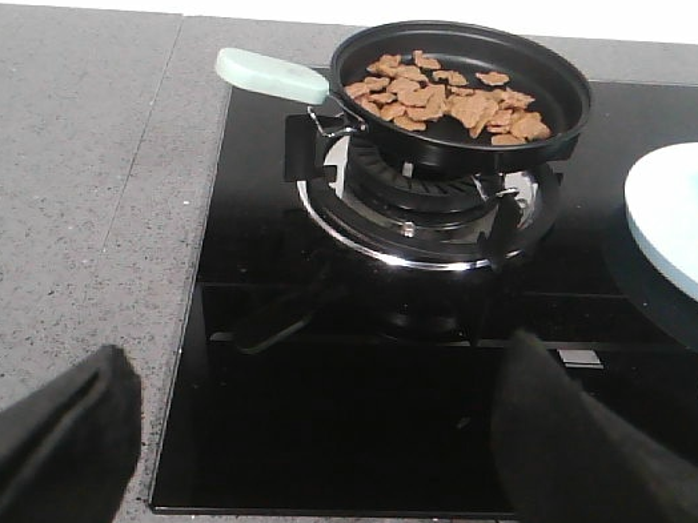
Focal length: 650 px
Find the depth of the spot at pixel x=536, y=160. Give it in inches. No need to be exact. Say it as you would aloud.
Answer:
fifteen inches
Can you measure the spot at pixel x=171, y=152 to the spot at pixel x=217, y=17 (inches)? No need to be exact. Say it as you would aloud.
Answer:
nine inches
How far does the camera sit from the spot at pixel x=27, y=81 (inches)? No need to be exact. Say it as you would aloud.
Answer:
twenty-one inches
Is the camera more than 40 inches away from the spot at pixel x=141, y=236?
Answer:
no
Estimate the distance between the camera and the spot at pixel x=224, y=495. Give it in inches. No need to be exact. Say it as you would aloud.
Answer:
twelve inches
